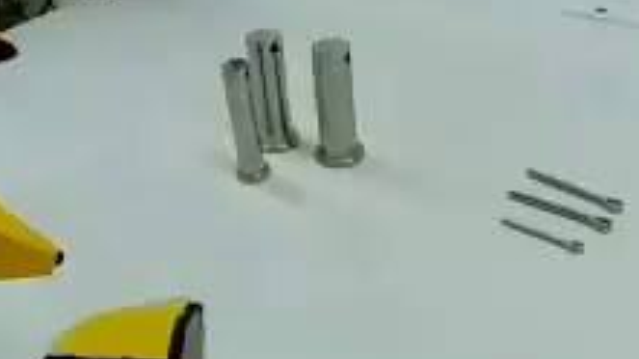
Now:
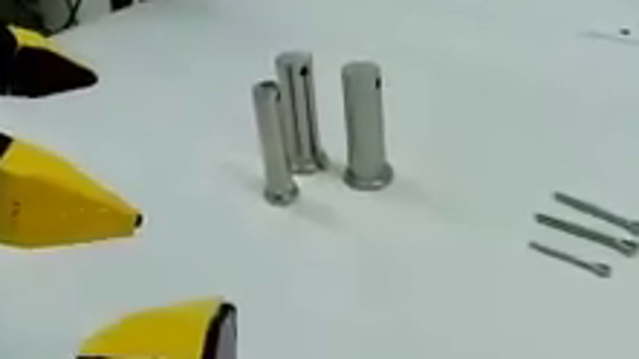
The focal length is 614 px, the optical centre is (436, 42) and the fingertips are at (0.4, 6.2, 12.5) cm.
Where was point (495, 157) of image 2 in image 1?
[472, 134]
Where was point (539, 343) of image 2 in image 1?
[514, 321]
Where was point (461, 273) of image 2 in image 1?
[433, 251]
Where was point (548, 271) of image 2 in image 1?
[523, 249]
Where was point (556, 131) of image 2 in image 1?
[533, 109]
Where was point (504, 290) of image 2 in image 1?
[479, 269]
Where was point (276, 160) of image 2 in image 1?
[246, 139]
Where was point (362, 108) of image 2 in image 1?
[332, 86]
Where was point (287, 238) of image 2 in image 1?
[259, 218]
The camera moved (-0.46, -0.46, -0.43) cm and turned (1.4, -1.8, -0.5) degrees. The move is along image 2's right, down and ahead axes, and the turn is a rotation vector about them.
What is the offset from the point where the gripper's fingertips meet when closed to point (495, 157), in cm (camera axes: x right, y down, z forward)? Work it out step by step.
Same point in image 1: (472, 134)
Lens distortion: small
With the camera's turn undone = (472, 134) rotated by (-1.4, 1.8, 0.5) degrees = (491, 150)
Disparity in y = 150 − 157 = -7 px, too small to triangulate
Depth ≈ 34.3 cm
Right of the camera ≈ 3.3 cm
Down from the camera ≈ 6.6 cm
From the fingertips = (right, down, depth) − fingertips = (3.3, 6.6, 34.3) − (0.4, 6.2, 12.5) = (2.9, 0.4, 21.8) cm
Between the fingers? no
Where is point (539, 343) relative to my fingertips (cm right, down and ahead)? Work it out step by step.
Same point in image 1: (514, 321)
Lens distortion: too large to triangulate
Depth ≈ 21.3 cm
Right of the camera ≈ 3.9 cm
Down from the camera ≈ 11.5 cm
From the fingertips = (right, down, depth) − fingertips = (3.9, 11.5, 21.3) − (0.4, 6.2, 12.5) = (3.5, 5.3, 8.8) cm
Between the fingers? no
